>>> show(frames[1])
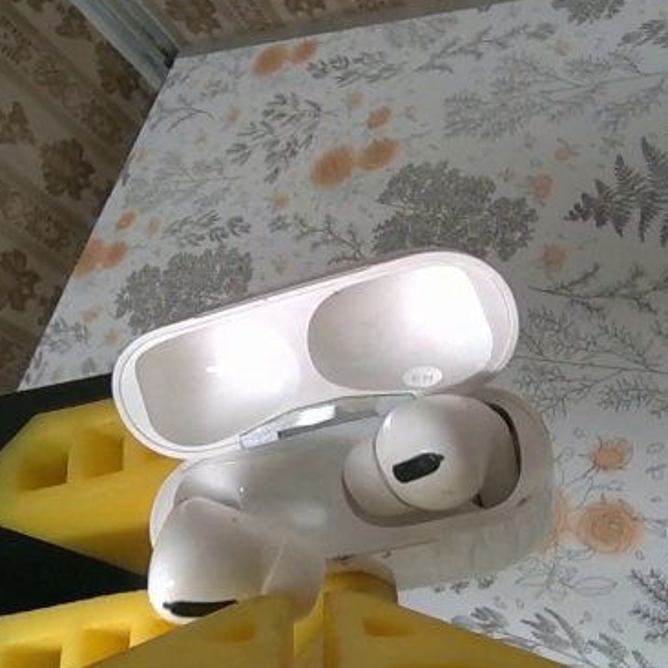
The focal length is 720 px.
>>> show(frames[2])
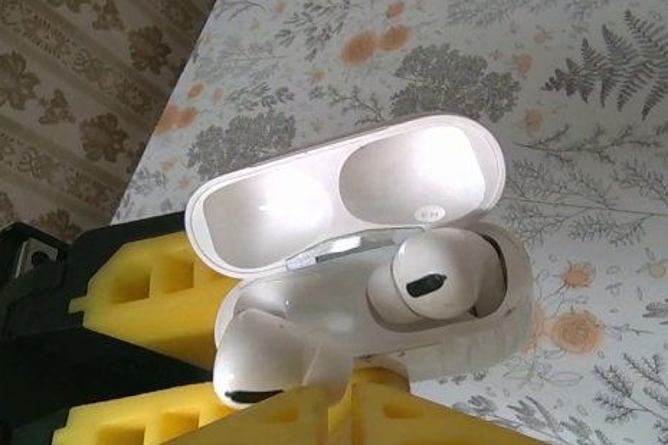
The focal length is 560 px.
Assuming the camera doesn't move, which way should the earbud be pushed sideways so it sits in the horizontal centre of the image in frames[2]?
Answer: left
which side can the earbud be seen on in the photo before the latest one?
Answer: right
